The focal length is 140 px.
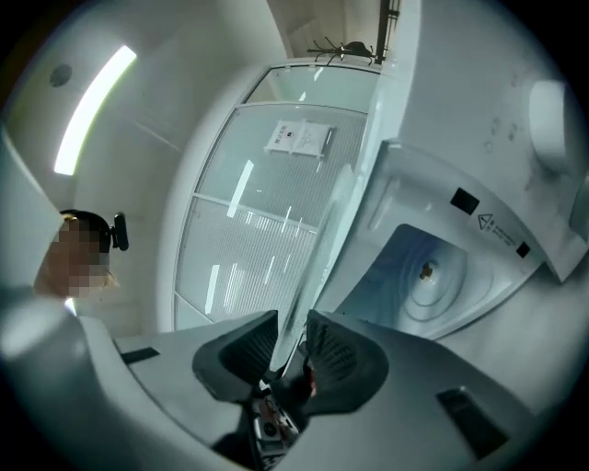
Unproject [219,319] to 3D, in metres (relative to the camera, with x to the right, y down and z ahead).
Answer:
(-0.682, 0.713, 1.074)

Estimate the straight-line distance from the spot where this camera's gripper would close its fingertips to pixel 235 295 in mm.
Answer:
1110

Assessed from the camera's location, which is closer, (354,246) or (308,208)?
(354,246)

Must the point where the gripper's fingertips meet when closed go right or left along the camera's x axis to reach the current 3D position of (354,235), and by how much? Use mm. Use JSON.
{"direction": "right", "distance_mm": 48}

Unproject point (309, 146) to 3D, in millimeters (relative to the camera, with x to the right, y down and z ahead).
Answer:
(109, -697, 911)

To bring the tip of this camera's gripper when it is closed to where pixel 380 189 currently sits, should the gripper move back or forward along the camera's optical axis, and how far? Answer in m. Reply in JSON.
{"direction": "back", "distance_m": 0.041}

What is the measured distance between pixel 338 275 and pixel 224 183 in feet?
4.261

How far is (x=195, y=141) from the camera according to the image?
4.087 feet

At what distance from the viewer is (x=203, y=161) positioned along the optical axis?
1166 mm

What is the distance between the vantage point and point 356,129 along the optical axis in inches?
32.64

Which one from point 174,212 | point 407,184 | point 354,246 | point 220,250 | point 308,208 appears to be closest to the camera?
point 407,184

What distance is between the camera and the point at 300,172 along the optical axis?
3.059 ft

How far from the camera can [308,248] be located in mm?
900

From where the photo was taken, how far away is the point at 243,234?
3.363 feet

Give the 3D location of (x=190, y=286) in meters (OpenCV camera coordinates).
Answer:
(-1.061, 0.461, 1.179)

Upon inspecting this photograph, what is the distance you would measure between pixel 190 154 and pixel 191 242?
3.461ft

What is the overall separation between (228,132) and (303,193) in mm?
1076

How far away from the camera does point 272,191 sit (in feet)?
3.220

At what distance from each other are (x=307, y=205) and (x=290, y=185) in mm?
201

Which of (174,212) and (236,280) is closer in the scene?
(236,280)

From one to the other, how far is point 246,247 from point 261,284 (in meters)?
0.297

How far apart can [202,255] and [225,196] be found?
573mm

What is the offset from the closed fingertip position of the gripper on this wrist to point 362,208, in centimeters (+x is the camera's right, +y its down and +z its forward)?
(4.7, -7.3, -2.9)

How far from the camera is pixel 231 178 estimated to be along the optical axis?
1.081m

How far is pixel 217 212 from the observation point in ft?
3.613

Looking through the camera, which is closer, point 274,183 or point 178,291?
point 274,183

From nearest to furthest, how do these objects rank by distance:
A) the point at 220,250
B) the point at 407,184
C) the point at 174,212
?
the point at 407,184 < the point at 220,250 < the point at 174,212
